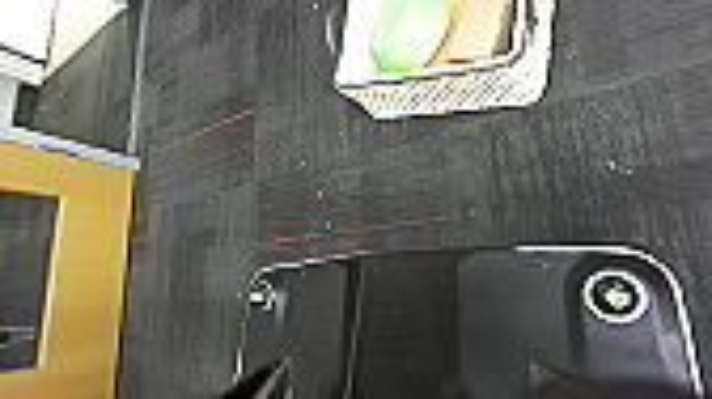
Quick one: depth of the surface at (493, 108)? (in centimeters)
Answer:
77.7
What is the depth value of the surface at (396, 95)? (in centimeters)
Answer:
79.3
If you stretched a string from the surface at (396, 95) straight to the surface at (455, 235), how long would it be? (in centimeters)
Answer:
32.4
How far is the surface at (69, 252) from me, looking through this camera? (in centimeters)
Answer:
136.0
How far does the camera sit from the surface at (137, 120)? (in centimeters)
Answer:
170.4
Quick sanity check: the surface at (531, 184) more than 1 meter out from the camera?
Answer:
no
